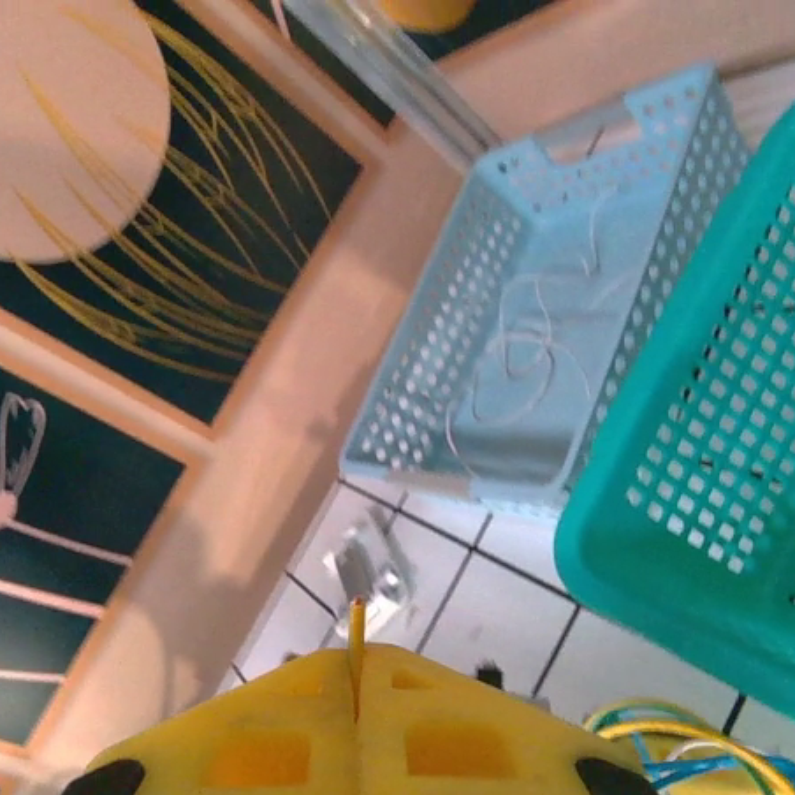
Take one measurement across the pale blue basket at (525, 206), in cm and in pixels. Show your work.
Actual size ≈ 29.5 cm
Opposite edges: (434, 491), (653, 85)
Apparent size = √((653 - 434)² + (491 - 85)²) = 461 px
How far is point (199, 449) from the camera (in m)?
0.68
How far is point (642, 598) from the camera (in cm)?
26.6
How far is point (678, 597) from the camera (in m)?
0.29
